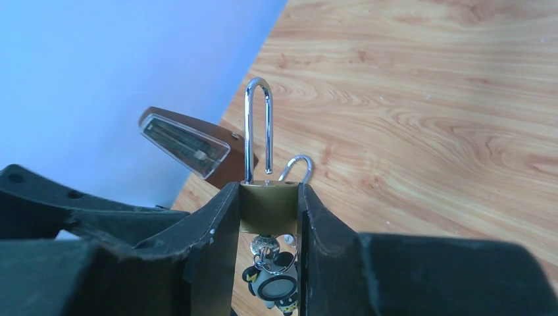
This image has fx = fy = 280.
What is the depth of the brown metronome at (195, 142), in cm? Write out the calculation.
True size ≈ 9.0 cm
Edge pixels: (183, 164), (207, 122)
Apparent size = √((207 − 183)² + (164 − 122)²) = 48 px
Distance from the camera = focal length × true size / apparent size = 280 × 9.0 / 48 = 52.5 cm
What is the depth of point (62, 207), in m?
0.177
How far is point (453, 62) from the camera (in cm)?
37.2
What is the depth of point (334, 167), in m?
0.426
